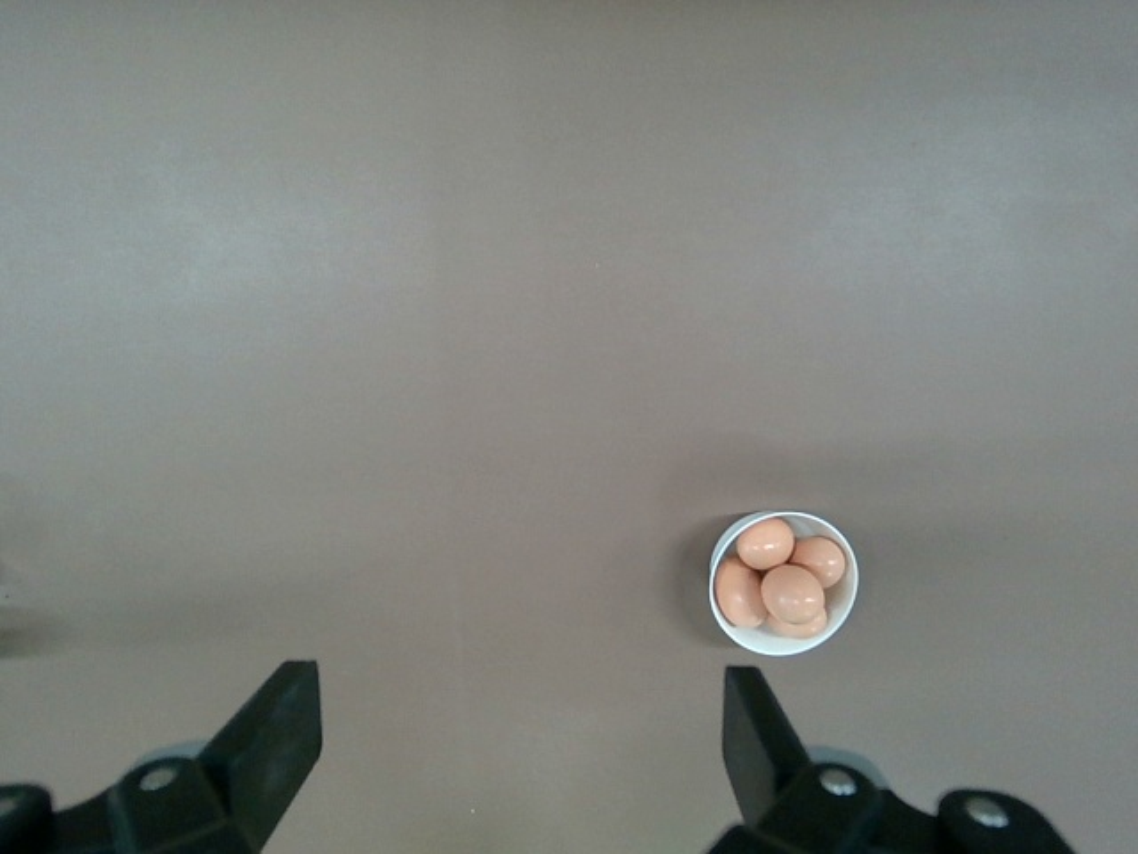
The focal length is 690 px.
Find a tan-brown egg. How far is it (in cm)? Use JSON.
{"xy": [815, 552], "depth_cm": 53.6}
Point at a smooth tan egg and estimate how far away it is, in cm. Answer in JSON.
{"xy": [737, 582], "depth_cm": 53.9}
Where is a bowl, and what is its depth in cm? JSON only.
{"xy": [756, 639], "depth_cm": 54.3}
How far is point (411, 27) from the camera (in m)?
0.504
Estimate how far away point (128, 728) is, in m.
0.580
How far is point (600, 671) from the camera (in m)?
0.590
